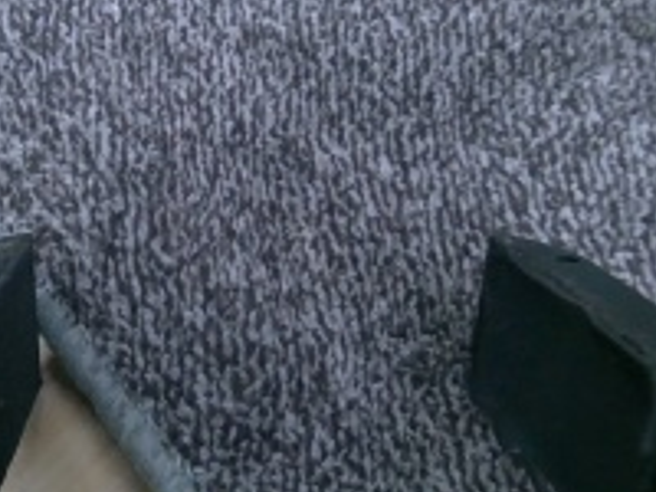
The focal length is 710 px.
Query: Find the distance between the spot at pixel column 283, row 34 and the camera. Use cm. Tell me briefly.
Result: The camera is 11.9 centimetres from the spot at pixel column 283, row 34.
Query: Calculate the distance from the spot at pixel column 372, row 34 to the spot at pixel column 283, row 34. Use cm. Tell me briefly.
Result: Looks like 1.5 centimetres.
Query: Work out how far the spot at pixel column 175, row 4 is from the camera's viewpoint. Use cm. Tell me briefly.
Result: 11.9 centimetres or so.
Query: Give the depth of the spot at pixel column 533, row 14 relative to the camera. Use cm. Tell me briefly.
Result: Around 12.7 centimetres.
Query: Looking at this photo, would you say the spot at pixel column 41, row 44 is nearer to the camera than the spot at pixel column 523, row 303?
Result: no
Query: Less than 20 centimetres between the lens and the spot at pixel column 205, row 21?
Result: yes
